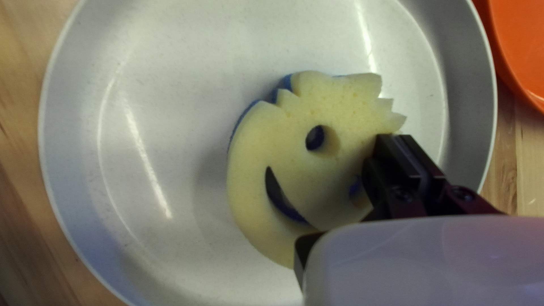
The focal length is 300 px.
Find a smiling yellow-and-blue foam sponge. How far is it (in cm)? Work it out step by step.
Location: (284, 136)
Edge pixels: (232, 212), (392, 100)
Span in the image = sqrt((392 - 232)^2 + (212 - 100)^2) = 195 px
Real span ≈ 9.5 cm
Depth = focal length * real span / span in the image = 300 * 9.5 / 195 = 14.6 cm
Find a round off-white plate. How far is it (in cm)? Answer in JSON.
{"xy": [170, 102], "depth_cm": 16.6}
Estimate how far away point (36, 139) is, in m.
0.160
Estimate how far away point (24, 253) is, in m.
0.173
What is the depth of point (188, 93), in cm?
16.7
